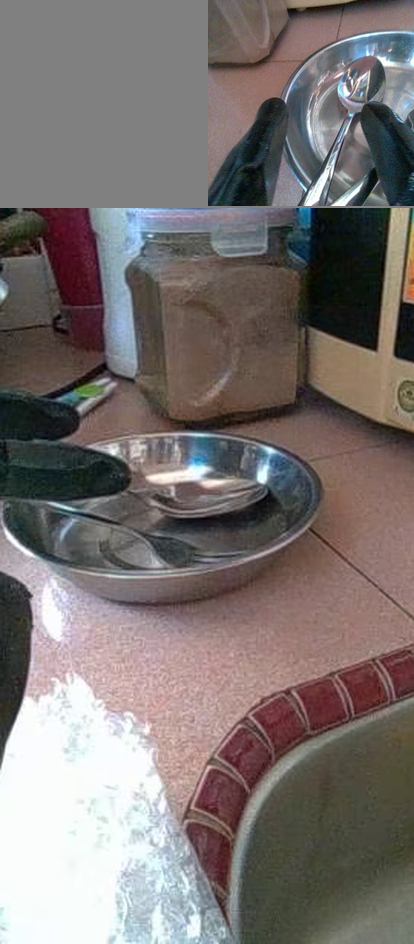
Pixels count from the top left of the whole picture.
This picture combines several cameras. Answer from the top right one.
Question: Guess how far the spot at [239, 95] is from the lens.
Answer: 20 centimeters

Question: Which is further off, the spot at [270, 69] or the polished spoon located at [358, 85]?
Answer: The spot at [270, 69]

Question: So how far away from us is the spot at [228, 67] in this picture?
Answer: 24 centimeters

Question: Of the spot at [344, 35] and the spot at [265, 12], which sits deeper in the scene?
Answer: The spot at [344, 35]

